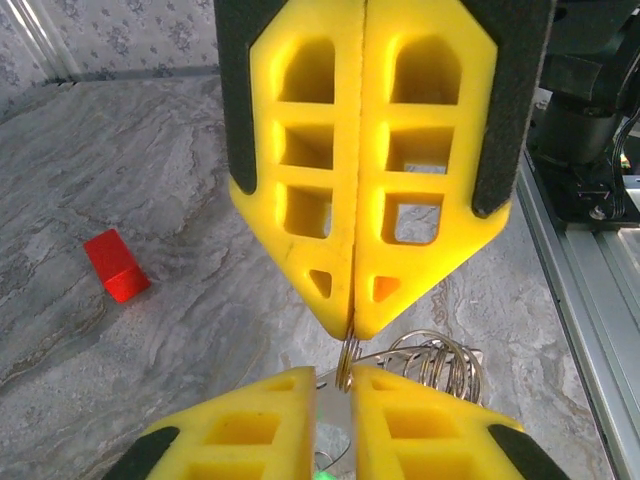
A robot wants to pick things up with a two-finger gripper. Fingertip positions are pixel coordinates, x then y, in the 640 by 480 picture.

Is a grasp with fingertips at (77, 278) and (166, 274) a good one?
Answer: Yes

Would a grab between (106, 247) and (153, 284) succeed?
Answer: Yes

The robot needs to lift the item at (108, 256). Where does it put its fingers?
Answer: [[92, 286], [148, 254]]

